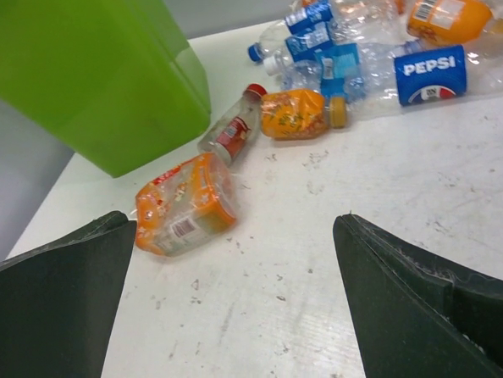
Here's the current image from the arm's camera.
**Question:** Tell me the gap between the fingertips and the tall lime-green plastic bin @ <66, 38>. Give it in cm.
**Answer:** roughly 44.2 centimeters

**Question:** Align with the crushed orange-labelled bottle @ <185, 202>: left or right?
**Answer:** left

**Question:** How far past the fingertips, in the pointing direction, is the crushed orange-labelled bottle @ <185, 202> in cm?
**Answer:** roughly 19.9 centimeters

